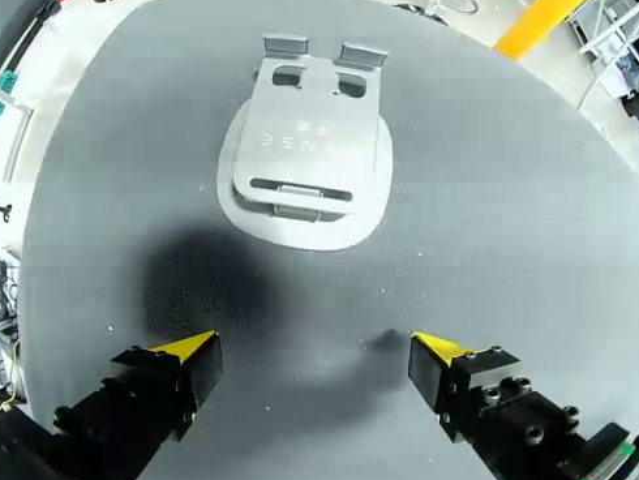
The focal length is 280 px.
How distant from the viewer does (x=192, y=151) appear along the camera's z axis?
12.6cm

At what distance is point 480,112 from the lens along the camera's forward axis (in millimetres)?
138

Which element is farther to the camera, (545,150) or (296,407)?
(545,150)

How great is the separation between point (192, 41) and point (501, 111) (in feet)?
0.685

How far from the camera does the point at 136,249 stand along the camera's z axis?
12.1 cm

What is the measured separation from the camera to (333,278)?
127 millimetres

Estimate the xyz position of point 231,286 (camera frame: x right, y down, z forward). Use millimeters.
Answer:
(-41, 22, 123)

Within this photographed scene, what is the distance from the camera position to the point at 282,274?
125 millimetres

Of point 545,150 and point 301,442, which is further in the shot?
point 545,150

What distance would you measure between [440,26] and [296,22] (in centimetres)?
10.5

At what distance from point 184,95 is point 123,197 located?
0.067 m

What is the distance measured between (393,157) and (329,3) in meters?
0.125

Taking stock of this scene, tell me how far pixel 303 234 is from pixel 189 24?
0.552 feet

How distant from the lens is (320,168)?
0.110m

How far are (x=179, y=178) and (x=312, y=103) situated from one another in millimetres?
75

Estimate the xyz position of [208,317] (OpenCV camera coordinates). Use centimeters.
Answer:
(-5.3, 3.7, 12.1)

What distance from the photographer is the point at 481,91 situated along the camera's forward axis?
0.459 feet

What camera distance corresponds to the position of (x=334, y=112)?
0.367 ft

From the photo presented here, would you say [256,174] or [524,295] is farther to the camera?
[524,295]

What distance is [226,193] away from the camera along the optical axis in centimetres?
12.5

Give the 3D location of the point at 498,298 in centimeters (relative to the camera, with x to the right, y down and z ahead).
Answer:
(10.3, 3.3, 13.2)
